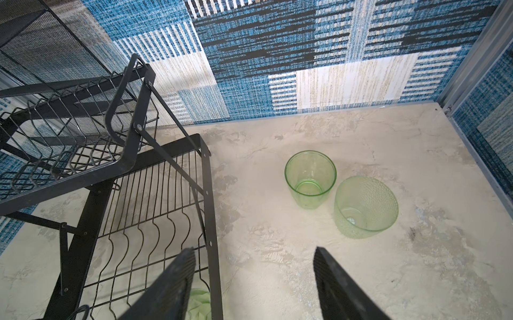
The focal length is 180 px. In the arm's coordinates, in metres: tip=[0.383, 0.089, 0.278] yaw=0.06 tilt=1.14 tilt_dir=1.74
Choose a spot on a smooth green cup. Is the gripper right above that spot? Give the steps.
Smooth green cup: at (310, 179)
Going straight down, the gripper lands at: (288, 292)
Offset right in the picture ≈ 0.070 m
Offset up in the picture ≈ 0.186 m
Picture right, in the arm's axes = (cos(yaw), sin(yaw)) = (cos(0.06), sin(0.06)) = (0.998, 0.060)
Picture up, in the arm's axes = (-sin(yaw), cos(yaw)) = (-0.060, 0.998)
Move = offset right · picture right + offset up · picture up = 0.070 · (0.998, 0.060) + 0.186 · (-0.060, 0.998) = (0.059, 0.190) m
Goal = tip + move = (0.383, 0.089) + (0.059, 0.190) = (0.442, 0.279) m
Length of the move = √(0.059² + 0.190²) = 0.199 m
Lined up (within 0.02 m)? 0.199 ≥ 0.02, so no
